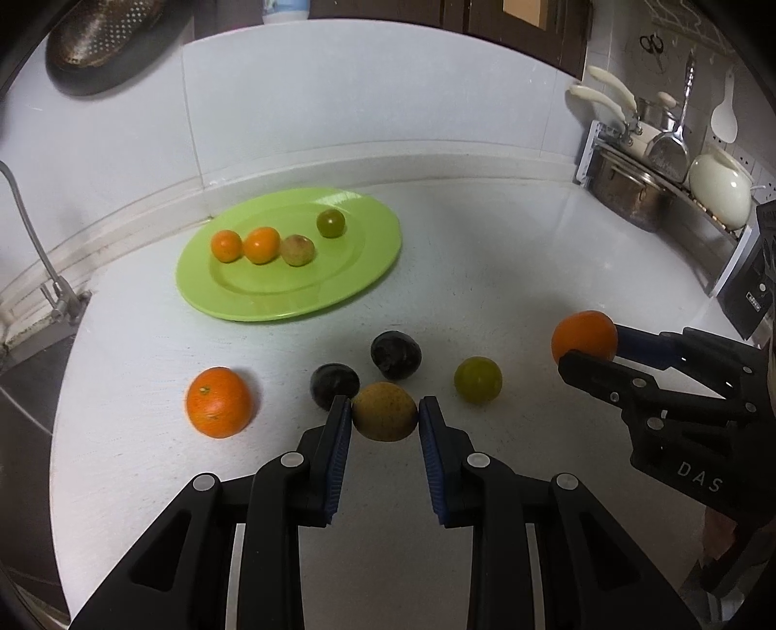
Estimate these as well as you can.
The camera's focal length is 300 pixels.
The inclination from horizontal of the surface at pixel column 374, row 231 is 17°.
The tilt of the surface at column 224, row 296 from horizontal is 19°.
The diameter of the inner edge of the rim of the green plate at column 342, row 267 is 8 inches.
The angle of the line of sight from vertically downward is 44°.
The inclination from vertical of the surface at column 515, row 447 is 90°.
